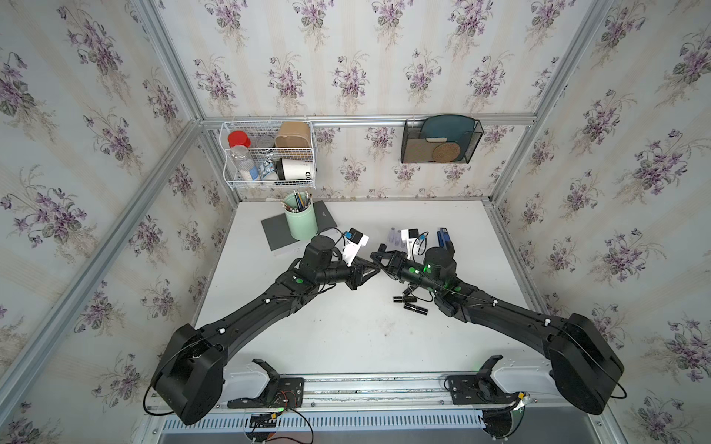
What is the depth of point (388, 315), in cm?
89.1
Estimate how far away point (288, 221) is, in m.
0.99
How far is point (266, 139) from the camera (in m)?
0.95
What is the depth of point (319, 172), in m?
1.17
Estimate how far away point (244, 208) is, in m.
1.21
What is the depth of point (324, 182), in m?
1.21
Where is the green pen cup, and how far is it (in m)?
(300, 211), 0.918 m
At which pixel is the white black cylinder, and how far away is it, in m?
(286, 169), 0.956 m
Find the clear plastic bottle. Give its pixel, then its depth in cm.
(243, 165), 92.8 cm
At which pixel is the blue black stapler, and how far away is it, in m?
(443, 235), 1.069 m
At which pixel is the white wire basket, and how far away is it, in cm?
(268, 155), 95.5 cm
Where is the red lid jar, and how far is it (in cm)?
(235, 138), 92.6 cm
